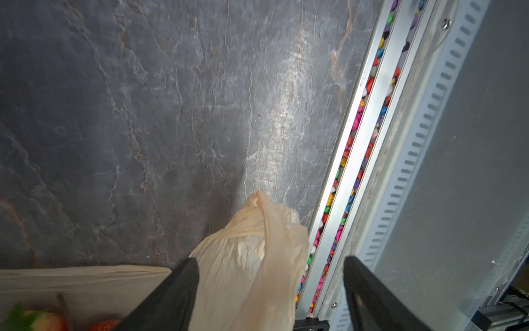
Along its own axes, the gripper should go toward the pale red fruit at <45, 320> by nineteen centimetres left and ten centimetres down.
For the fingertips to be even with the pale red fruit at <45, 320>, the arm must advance three centimetres.
